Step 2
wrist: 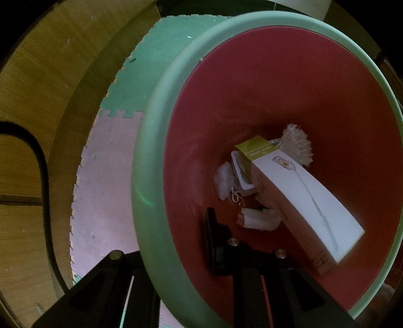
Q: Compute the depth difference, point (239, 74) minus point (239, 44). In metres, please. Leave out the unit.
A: 0.027
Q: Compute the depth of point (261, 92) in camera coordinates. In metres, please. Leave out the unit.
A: 0.132
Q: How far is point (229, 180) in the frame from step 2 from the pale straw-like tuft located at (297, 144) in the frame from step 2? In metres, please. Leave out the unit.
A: 0.102
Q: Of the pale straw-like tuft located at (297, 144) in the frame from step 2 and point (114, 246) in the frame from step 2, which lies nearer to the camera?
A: pale straw-like tuft located at (297, 144) in the frame from step 2
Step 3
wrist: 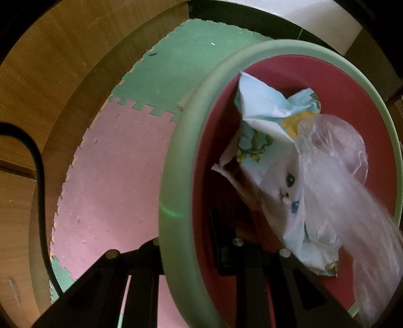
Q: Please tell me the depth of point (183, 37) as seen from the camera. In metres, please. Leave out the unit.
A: 0.416
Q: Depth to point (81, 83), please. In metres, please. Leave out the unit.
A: 0.242
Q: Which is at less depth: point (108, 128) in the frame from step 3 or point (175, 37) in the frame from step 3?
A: point (108, 128) in the frame from step 3
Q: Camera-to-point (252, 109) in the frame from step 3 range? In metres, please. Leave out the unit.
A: 0.101
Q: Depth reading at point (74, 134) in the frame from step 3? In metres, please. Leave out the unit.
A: 0.312
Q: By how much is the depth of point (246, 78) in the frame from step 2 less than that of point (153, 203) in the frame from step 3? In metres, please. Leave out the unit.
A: 0.199
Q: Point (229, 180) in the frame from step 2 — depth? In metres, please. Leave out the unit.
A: 0.177
